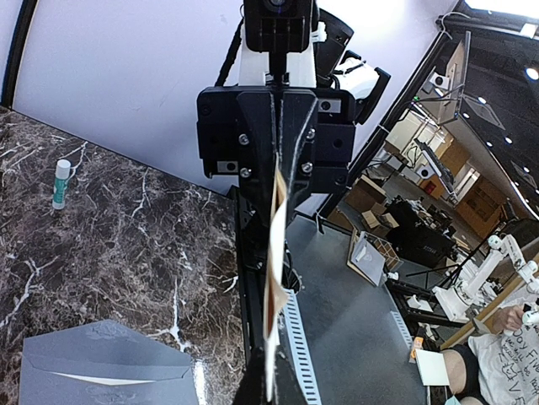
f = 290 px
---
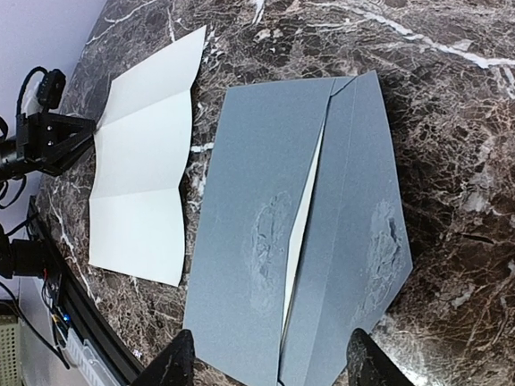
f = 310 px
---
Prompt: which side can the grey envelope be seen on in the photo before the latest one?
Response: left

